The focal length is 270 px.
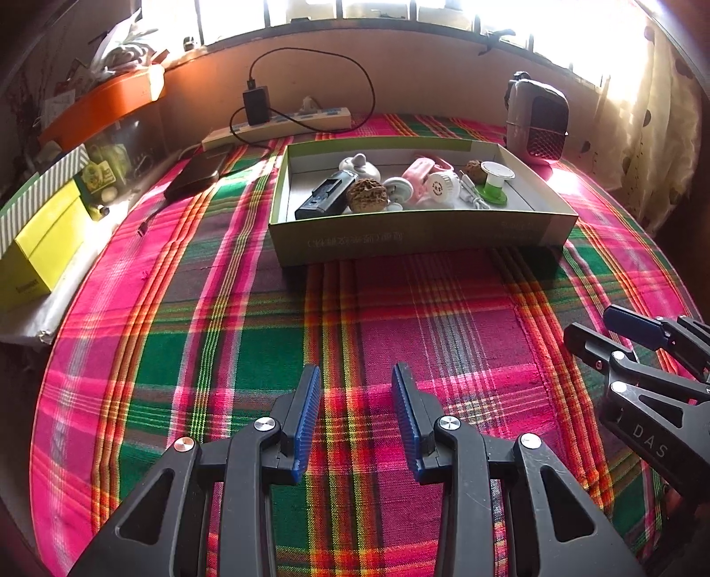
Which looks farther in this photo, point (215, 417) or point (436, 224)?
point (436, 224)

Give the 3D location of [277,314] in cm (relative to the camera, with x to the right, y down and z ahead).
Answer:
(-4.5, 0.7, 15.4)

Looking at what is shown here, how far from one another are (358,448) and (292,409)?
4.2cm

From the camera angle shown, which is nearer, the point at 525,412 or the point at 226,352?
the point at 525,412

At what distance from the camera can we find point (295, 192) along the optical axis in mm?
236

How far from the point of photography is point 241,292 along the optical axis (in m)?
0.165

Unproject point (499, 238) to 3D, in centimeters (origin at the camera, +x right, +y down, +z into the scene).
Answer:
(10.6, -4.6, 17.6)

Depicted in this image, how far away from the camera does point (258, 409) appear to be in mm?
119

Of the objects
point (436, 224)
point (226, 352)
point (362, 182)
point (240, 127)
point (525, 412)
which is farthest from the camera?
point (240, 127)

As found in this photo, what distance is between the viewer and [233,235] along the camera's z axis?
0.204m

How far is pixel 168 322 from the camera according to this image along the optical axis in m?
0.152

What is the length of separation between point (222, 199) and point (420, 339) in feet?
0.781

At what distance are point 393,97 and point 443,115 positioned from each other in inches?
4.45

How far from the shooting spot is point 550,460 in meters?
0.053

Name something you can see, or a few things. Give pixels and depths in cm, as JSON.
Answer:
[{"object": "walnut", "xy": [365, 195], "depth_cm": 19.0}, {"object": "charger", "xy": [257, 106], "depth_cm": 34.5}, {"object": "green-and-white spool", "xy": [495, 180], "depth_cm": 21.0}, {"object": "white teapot-like toy", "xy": [360, 165], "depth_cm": 22.6}, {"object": "dark phone", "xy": [195, 175], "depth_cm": 27.0}, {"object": "shallow green cardboard box", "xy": [417, 233], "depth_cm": 16.6}]

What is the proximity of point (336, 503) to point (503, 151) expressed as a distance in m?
0.344

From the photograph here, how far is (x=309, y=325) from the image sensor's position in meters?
0.149

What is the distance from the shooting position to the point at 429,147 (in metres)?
0.253
